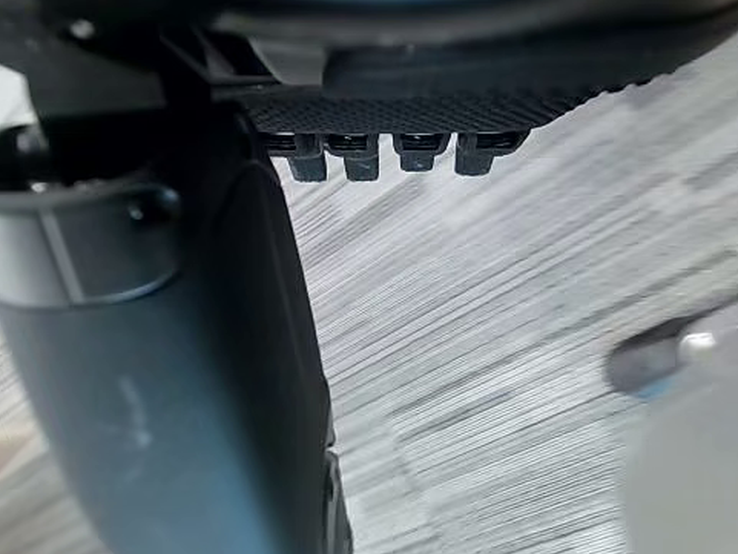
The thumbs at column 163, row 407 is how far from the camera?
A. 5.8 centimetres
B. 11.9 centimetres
A

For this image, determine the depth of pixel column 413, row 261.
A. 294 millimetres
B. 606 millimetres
B

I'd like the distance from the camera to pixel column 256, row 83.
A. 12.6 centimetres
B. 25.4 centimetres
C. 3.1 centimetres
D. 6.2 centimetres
D

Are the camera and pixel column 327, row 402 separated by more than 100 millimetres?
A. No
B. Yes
A

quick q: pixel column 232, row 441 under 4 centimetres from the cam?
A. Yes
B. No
B

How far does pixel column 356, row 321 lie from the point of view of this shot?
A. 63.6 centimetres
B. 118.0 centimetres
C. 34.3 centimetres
A

